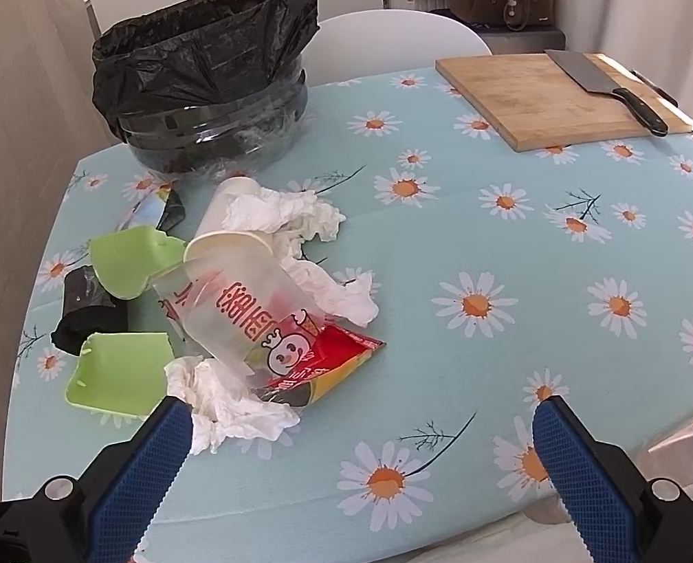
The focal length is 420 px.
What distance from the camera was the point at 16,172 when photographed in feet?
2.10

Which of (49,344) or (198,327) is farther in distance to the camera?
(49,344)

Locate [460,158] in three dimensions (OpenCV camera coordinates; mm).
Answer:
(127, -139, 452)

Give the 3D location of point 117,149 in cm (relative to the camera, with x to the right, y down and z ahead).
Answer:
(-35.6, -20.3, 56.7)

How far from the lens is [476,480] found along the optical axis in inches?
9.71

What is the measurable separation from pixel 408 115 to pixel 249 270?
1.210ft

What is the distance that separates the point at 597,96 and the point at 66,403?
2.479 ft

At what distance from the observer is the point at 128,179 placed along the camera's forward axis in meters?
0.51

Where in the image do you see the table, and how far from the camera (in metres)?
[431, 261], 0.364 metres

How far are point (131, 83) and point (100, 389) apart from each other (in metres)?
0.28

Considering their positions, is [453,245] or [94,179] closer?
[453,245]

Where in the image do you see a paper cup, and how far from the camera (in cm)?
(225, 240), 32.2 cm

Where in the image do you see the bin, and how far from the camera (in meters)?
(211, 82), 0.349 meters

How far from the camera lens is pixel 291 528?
9.43 inches

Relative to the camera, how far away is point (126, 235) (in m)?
0.35

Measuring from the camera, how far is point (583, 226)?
14.64 inches

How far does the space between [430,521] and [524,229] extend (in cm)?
27.3

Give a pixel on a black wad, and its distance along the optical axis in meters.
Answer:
(84, 309), 0.307 meters

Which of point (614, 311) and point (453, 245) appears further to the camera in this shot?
point (453, 245)

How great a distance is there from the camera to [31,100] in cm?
69.4

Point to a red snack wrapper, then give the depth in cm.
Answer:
(335, 361), 28.8 cm

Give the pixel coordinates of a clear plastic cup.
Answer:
(238, 316)

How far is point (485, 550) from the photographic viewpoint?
0.22 m
